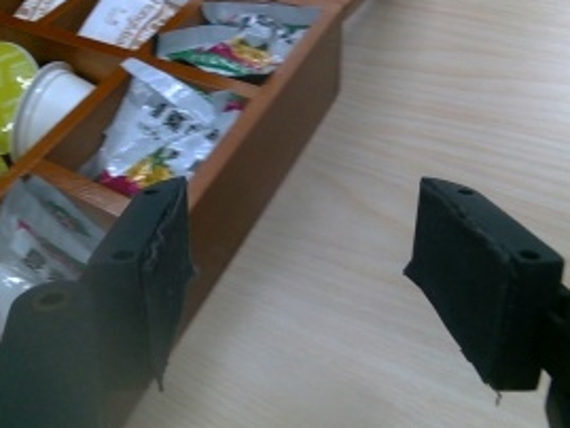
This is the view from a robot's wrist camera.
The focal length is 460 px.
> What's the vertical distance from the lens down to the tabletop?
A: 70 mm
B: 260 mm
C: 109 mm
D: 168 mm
D
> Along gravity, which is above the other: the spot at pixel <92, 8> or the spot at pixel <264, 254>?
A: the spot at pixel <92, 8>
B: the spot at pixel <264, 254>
A
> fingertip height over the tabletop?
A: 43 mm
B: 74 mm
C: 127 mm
B
